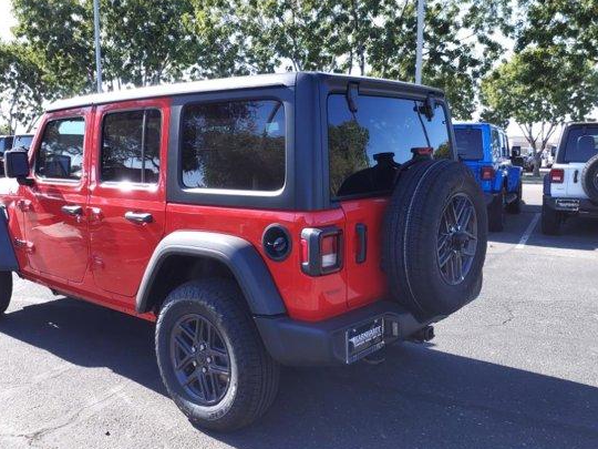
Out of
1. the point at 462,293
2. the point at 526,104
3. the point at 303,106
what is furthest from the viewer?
the point at 526,104

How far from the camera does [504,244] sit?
8.81 meters

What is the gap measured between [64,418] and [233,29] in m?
18.3

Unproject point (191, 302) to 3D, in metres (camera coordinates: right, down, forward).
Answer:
(-0.58, 0.42, 2.94)

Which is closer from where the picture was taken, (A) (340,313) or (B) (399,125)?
(A) (340,313)

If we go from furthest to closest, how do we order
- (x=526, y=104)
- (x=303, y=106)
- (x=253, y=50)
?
(x=526, y=104), (x=253, y=50), (x=303, y=106)

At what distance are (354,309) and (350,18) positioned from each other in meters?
16.4

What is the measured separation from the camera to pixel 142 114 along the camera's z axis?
11.0 ft

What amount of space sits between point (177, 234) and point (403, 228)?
1218mm

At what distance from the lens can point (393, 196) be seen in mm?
2937

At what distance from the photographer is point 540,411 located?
3238 mm

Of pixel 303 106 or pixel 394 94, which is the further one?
pixel 394 94

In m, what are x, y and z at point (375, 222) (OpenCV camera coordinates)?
(0.41, -0.01, 2.95)

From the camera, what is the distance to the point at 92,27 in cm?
2162

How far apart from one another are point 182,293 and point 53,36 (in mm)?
22132

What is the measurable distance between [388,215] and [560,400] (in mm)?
1650

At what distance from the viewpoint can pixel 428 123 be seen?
143 inches

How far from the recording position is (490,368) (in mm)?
3876

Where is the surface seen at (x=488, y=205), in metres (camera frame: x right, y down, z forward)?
(3.33, -0.33, 9.74)

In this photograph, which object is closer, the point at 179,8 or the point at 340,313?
the point at 340,313

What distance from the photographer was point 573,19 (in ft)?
51.7

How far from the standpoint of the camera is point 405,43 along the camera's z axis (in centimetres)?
1730

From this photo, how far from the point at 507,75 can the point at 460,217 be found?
75.7 feet
